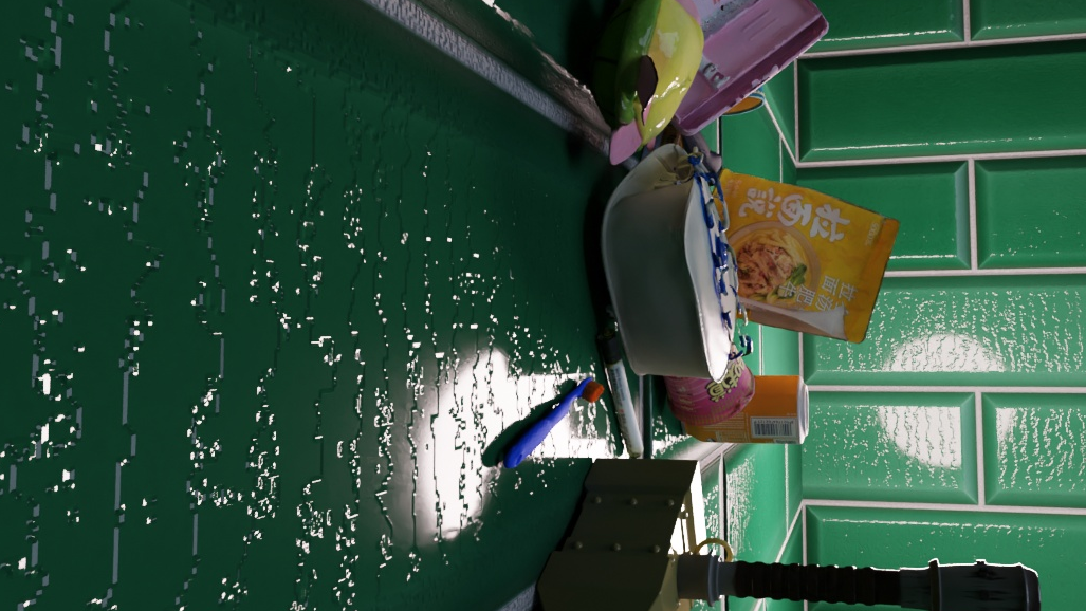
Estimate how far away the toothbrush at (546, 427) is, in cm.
66.7
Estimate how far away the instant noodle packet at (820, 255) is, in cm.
113.7
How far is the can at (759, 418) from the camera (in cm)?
113.8
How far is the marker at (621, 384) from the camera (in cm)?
83.8
